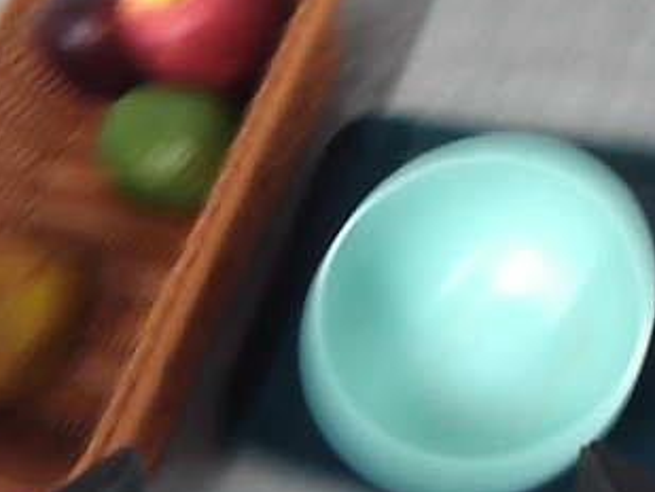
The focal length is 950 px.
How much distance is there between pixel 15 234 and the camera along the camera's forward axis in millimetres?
506

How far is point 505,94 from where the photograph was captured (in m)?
0.429

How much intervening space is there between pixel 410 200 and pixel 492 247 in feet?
0.131

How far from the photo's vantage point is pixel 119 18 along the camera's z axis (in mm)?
465

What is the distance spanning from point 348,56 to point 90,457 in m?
0.234

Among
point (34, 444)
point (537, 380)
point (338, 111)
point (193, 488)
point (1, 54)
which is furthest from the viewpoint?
point (1, 54)

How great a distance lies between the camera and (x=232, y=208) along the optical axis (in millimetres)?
392

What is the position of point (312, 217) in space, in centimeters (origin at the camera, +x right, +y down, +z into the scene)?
(-0.7, -1.3, 44.1)

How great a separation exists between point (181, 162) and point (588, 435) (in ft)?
0.701

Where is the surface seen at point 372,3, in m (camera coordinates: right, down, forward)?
(0.023, -0.124, 0.488)

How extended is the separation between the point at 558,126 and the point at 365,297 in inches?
4.74

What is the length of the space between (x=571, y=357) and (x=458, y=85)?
150 mm

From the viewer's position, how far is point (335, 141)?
0.454 m

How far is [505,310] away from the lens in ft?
1.223

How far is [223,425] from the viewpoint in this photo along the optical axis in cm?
41.6

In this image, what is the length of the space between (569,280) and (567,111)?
0.090 m

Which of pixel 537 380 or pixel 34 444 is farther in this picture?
pixel 34 444

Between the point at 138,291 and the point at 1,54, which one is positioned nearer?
the point at 138,291

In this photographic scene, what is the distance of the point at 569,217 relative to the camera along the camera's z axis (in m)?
0.344

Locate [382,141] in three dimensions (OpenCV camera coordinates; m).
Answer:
(0.026, -0.049, 0.443)

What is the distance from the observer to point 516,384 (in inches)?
14.12

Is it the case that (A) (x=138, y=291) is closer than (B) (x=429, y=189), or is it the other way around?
(B) (x=429, y=189)

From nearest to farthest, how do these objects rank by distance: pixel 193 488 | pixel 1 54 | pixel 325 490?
1. pixel 325 490
2. pixel 193 488
3. pixel 1 54
